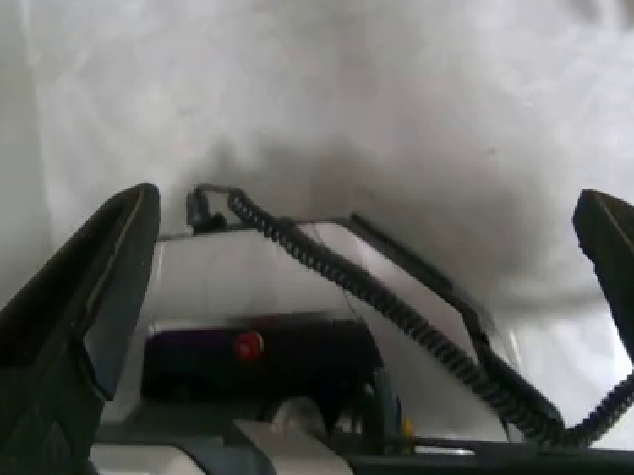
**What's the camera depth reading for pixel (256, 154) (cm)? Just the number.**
83.2

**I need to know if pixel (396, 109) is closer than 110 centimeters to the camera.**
Yes.

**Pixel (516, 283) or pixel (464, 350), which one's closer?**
pixel (464, 350)

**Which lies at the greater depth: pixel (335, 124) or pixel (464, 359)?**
pixel (335, 124)

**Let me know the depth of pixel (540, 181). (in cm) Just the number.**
69.0

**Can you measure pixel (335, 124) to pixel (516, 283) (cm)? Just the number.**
33.1

